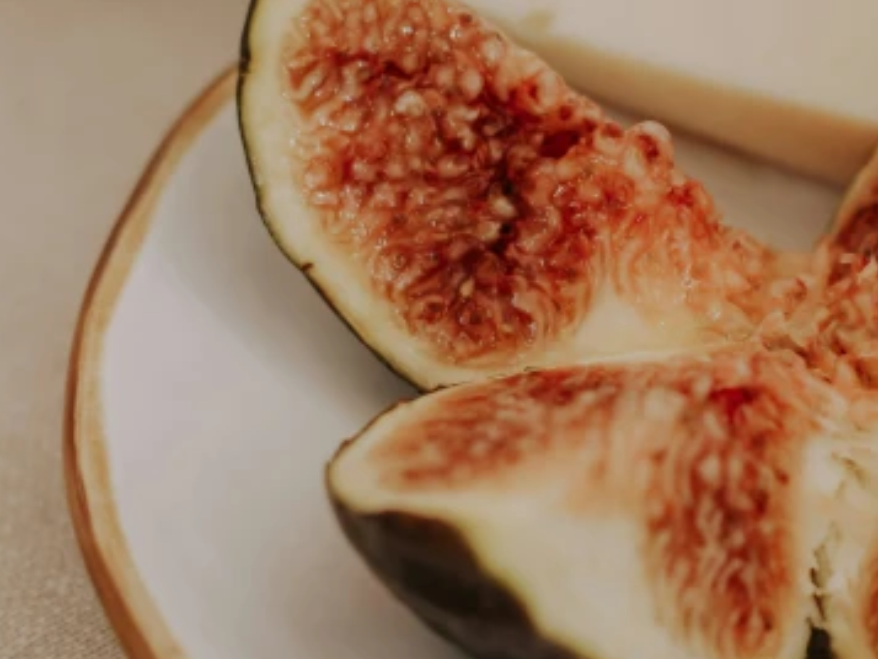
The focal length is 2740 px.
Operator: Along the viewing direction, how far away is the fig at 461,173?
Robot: 0.199 m
